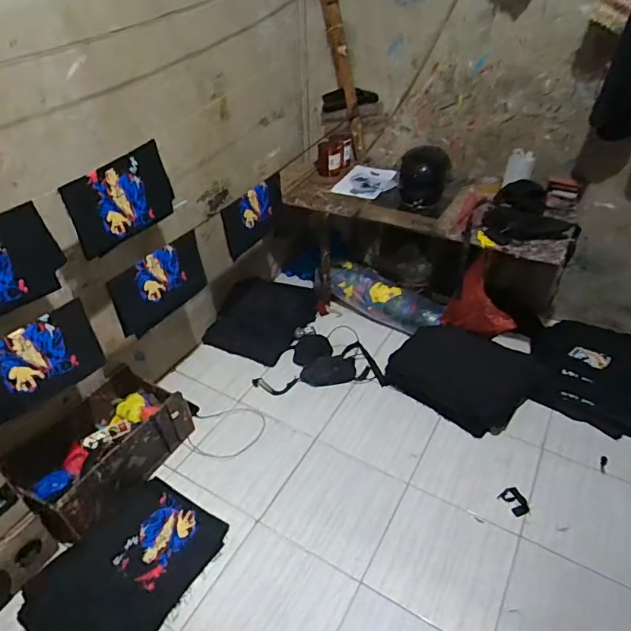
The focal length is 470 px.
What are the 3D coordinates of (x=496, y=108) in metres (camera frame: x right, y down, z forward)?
(0.886, -1.017, 2.304)

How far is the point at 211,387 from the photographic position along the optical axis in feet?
7.86

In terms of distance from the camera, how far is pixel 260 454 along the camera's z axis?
2056mm

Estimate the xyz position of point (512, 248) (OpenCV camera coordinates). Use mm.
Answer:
(810, -274, 1935)

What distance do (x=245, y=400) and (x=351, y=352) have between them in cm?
59.8

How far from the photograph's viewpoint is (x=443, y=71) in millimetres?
2299

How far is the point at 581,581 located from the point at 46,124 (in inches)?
88.47

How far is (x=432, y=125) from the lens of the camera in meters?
2.67

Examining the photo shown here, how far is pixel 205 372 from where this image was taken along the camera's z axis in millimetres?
2473

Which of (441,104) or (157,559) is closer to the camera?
(157,559)

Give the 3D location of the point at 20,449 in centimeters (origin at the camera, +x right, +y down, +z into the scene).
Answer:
(-110.1, 50.1, 175.3)

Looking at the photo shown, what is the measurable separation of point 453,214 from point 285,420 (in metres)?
1.18

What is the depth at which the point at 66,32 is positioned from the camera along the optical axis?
1.48 m

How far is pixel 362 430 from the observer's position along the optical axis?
7.085 feet

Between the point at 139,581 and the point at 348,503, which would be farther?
the point at 348,503

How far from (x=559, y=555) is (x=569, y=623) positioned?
208 millimetres

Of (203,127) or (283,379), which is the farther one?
(283,379)

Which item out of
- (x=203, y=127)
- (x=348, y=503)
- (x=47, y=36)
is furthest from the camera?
(x=203, y=127)

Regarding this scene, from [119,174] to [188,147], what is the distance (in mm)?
585

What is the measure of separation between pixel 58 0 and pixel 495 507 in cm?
228.1

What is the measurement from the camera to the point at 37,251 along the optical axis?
1361 millimetres

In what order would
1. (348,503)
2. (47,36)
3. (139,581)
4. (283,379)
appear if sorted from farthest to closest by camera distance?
(283,379) > (348,503) > (139,581) > (47,36)

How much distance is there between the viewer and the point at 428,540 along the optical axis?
168.8 cm
